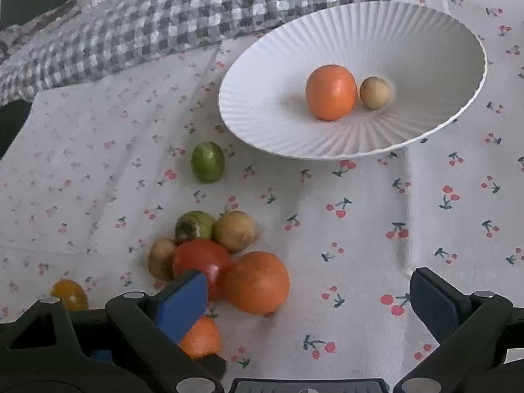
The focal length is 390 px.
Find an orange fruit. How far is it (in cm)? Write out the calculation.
Pixel: (330, 87)
Endpoints: (319, 67), (343, 115)
Apparent size = √((343 - 319)² + (115 - 67)²) = 54 px
True size ≈ 4.1 cm
Depth = focal length · true size / apparent size = 390 · 4.1 / 54 = 29.6 cm
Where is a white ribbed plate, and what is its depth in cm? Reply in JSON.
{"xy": [433, 62], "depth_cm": 29.7}
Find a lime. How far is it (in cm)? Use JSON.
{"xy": [207, 157], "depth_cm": 28.6}
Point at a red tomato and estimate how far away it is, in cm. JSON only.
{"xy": [207, 257], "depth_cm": 21.9}
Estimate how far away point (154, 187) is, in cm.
31.7
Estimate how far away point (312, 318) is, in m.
0.206
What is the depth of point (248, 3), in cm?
44.5
